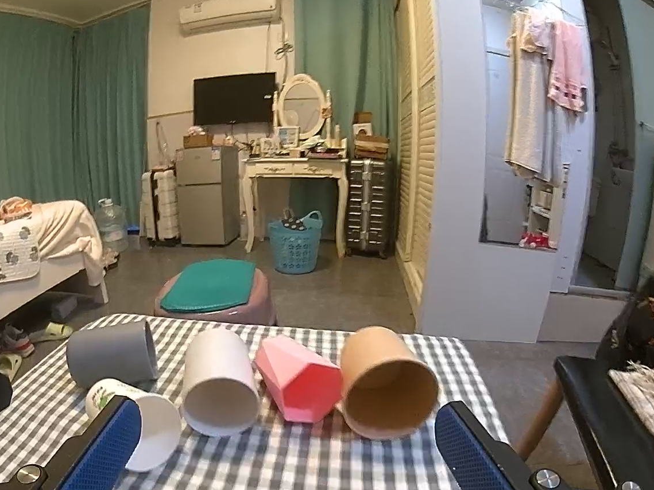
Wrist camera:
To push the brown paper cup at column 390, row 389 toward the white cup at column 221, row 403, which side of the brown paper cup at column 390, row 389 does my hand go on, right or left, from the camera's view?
right

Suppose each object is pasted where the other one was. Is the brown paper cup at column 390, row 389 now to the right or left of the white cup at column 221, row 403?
left

